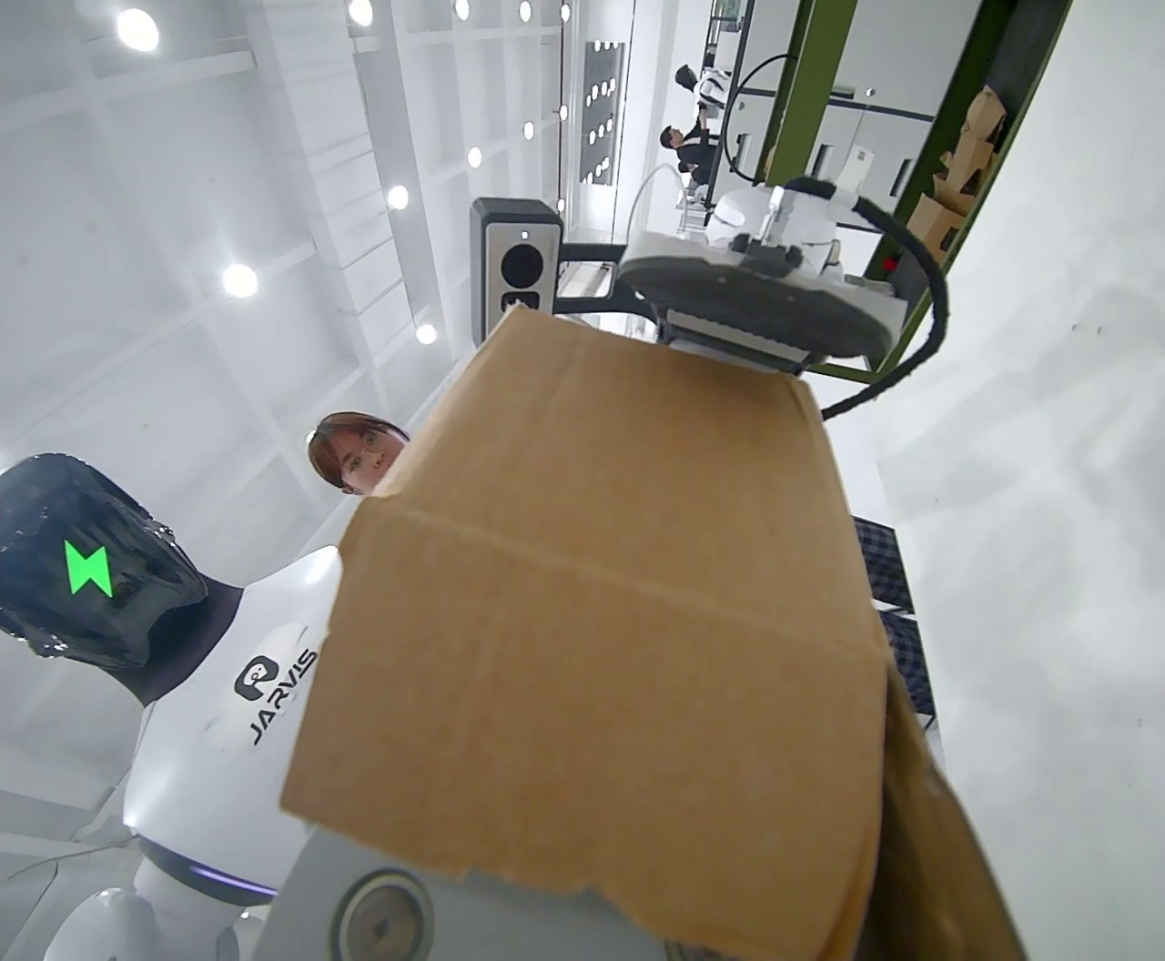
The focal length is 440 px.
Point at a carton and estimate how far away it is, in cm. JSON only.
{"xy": [589, 627], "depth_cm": 5.4}
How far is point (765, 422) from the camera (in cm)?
8.4
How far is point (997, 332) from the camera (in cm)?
31.4
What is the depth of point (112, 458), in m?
2.839
